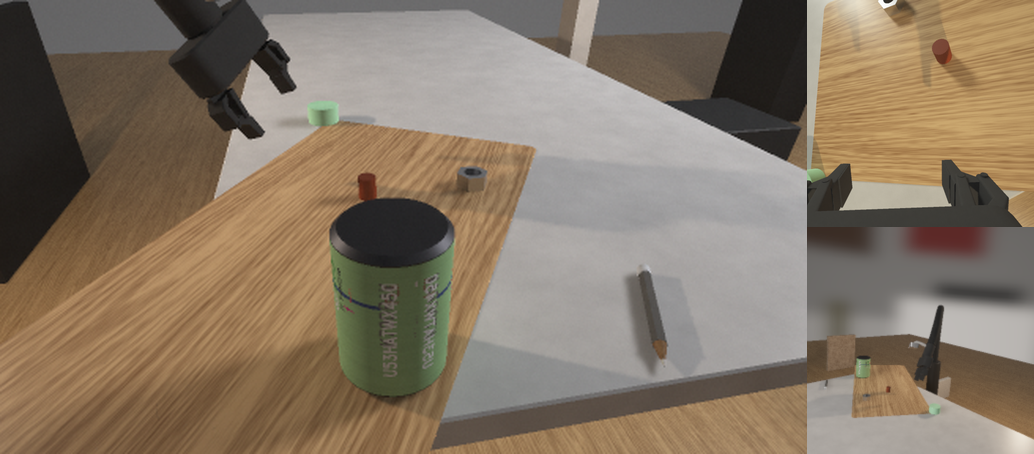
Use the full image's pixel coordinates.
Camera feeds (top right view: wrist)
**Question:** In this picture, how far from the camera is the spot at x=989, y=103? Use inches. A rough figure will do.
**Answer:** 8 in or so.

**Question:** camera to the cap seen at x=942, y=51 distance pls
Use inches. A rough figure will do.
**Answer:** Roughly 8 in from the viewpoint.

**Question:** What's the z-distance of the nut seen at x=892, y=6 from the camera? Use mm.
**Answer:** 245 mm or so.

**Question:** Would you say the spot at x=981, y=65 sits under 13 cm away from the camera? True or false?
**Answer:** False.

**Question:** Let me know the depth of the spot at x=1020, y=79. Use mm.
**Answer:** Depth: 193 mm.

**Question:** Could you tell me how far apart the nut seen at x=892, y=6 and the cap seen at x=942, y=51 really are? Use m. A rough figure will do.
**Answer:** Roughly 0.11 m.

